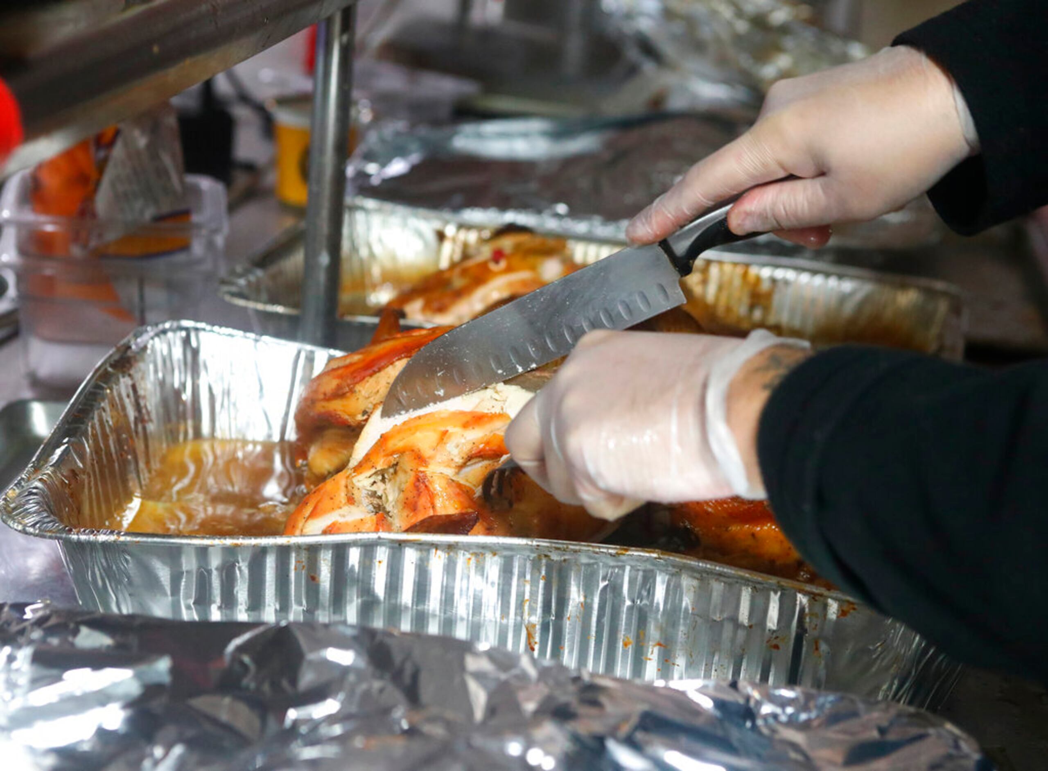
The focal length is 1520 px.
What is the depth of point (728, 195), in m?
0.768
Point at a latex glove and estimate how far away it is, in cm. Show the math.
Pixel: (828, 150)
Endpoints: (627, 231), (963, 100)
Span in the image = √((963 - 627)² + (231 - 100)²) = 361 px
Actual span ≈ 17.7 cm
Distance = focal length × actual span / span in the image = 1520 × 17.7 / 361 = 74.5 cm
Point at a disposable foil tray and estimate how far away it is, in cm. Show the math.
Pixel: (708, 286)
Endpoints: (236, 270), (964, 312)
Span in the image = √((964 - 236)² + (312 - 270)²) = 729 px
Actual span ≈ 54.6 cm
Distance = focal length × actual span / span in the image = 1520 × 54.6 / 729 = 113.8 cm
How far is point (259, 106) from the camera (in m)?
1.510
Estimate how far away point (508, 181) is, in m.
1.334
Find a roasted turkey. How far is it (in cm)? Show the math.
Pixel: (486, 278)
Endpoints: (388, 309), (566, 246)
Span in the image = √((566 - 388)² + (309 - 246)²) = 189 px
Actual span ≈ 13.3 cm
Distance = focal length × actual span / span in the image = 1520 × 13.3 / 189 = 107.0 cm
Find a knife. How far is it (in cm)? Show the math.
Pixel: (559, 315)
Endpoints: (382, 403), (760, 234)
Span in the image = √((760 - 382)² + (403 - 234)²) = 414 px
Actual span ≈ 20.3 cm
Distance = focal length × actual span / span in the image = 1520 × 20.3 / 414 = 74.5 cm
